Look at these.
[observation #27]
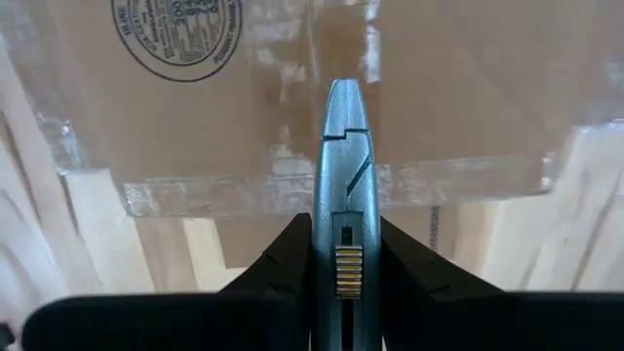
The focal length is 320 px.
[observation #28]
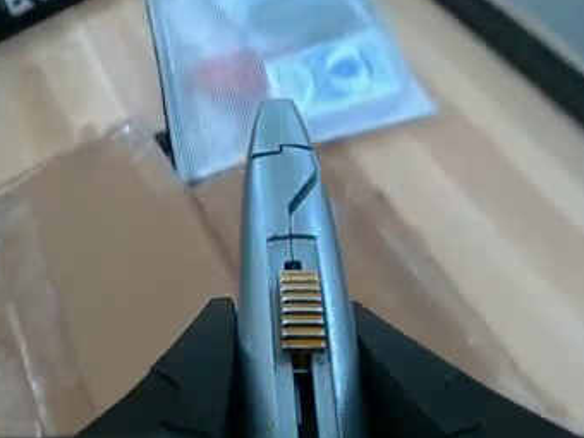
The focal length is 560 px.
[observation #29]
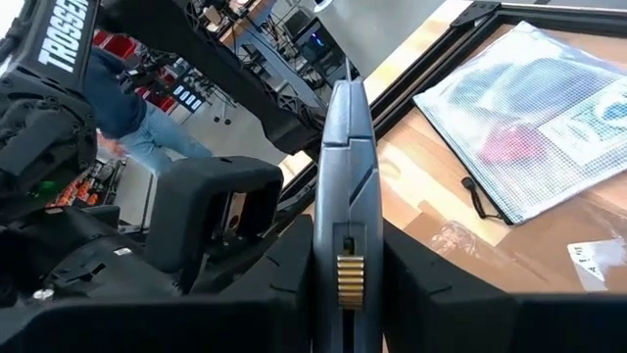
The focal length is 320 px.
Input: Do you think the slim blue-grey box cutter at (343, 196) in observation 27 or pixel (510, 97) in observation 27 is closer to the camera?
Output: The slim blue-grey box cutter at (343, 196) in observation 27
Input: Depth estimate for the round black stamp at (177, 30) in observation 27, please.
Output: 11.7cm
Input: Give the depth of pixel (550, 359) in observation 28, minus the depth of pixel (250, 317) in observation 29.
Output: 29.7cm
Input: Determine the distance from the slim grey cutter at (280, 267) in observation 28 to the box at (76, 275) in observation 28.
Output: 21.6cm
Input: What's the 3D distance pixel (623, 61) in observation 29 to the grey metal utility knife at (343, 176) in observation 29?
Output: 46.6cm
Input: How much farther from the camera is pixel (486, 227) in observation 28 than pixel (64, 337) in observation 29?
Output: 34.3cm
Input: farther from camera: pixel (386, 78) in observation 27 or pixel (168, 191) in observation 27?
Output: Pixel (168, 191) in observation 27
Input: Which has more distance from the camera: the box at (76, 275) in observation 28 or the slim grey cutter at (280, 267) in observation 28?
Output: The box
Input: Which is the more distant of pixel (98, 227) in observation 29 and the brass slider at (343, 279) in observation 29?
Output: Pixel (98, 227) in observation 29
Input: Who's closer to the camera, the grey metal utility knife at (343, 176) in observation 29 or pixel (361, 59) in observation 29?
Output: The grey metal utility knife at (343, 176) in observation 29
